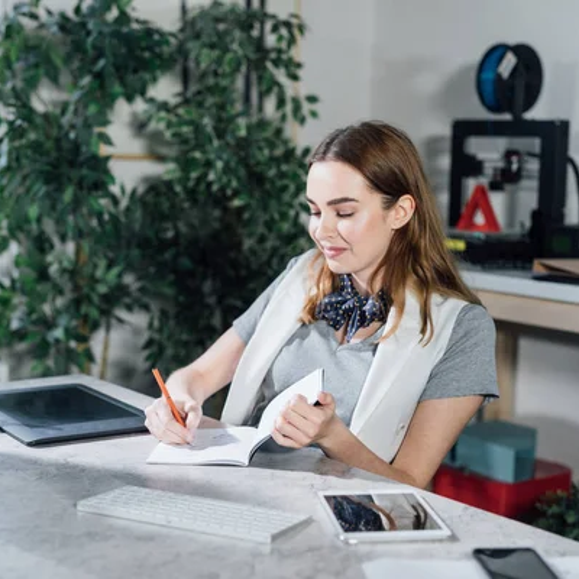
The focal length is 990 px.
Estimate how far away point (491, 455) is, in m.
2.863
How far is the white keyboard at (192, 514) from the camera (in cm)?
115.5
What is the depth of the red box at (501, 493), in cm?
284.2
